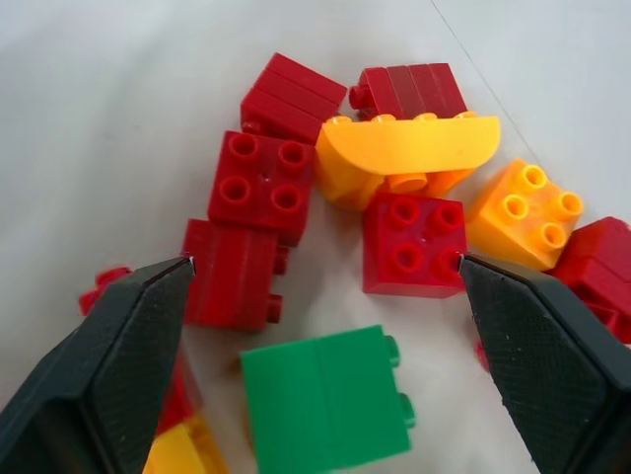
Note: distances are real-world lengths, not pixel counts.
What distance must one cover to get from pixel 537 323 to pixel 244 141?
9.9cm

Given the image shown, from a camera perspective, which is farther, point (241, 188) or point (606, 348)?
point (241, 188)

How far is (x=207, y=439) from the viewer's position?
0.110 metres

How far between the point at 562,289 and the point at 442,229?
0.058 m

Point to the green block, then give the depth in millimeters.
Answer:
[325, 400], 98 millimeters

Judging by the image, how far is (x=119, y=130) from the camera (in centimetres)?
15.0

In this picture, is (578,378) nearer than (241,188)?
Yes

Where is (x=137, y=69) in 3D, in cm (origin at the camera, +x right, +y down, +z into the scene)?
(-7.1, -6.9, 15.9)

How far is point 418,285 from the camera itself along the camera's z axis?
0.410 feet

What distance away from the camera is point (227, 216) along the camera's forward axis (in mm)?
120

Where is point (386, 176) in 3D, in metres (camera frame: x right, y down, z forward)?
(0.025, -0.020, 0.127)

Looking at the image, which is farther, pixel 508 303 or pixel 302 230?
pixel 302 230

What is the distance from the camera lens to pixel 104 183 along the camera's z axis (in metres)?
0.142

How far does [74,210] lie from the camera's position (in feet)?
0.450

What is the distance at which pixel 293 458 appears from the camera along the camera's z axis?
3.67 inches

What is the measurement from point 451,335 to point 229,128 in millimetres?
116

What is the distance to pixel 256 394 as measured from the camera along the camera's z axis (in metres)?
0.098

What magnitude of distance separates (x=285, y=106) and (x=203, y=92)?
4.3cm
